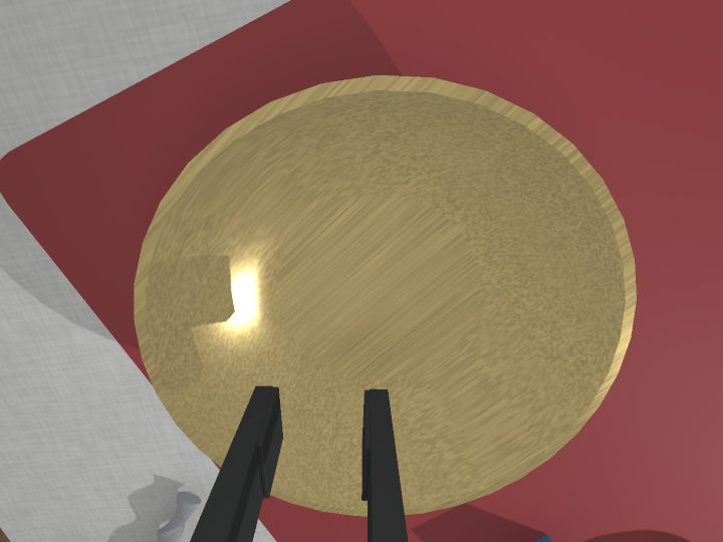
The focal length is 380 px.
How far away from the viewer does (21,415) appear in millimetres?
167

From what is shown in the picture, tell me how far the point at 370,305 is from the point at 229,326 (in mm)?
52

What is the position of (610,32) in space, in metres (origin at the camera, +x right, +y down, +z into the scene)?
(0.076, -0.073, 0.115)

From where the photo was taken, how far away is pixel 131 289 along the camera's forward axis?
0.14 metres

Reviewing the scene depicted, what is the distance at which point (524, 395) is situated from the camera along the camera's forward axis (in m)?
0.14

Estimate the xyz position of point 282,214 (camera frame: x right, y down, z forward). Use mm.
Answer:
(-26, -19, 125)

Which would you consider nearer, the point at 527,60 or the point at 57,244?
the point at 527,60

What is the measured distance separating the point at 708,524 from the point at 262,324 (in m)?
0.26

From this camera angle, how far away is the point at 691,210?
13.6cm

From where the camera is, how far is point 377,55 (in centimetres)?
11.6

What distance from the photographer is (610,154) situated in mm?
128

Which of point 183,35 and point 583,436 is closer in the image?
point 183,35

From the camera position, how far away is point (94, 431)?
0.561 ft

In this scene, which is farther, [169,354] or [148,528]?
[148,528]

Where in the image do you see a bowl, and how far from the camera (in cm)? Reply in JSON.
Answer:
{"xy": [388, 288], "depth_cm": 14.1}

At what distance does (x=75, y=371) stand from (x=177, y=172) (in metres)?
0.10

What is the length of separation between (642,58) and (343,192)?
4.03 inches

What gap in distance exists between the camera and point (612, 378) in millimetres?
113
